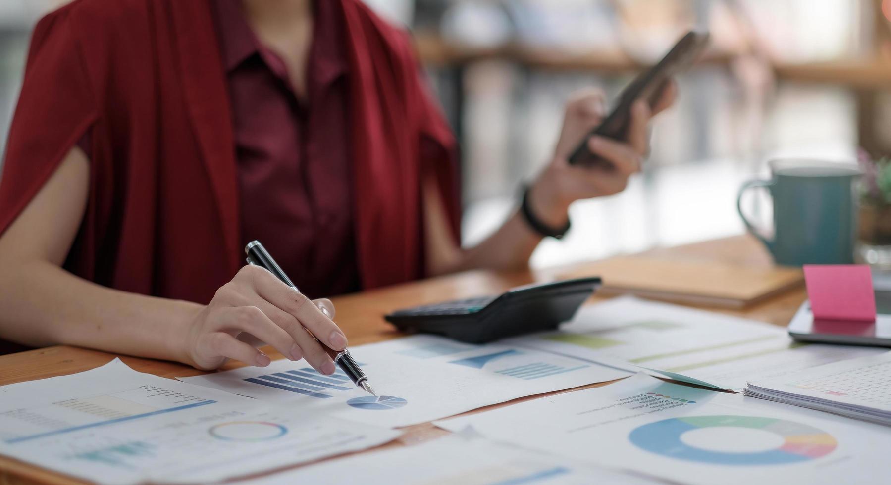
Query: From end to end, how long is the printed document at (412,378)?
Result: 29.2 centimeters
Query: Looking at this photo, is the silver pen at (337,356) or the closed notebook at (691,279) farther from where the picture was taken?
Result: the closed notebook
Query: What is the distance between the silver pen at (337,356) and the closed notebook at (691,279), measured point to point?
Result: 44.6 centimeters
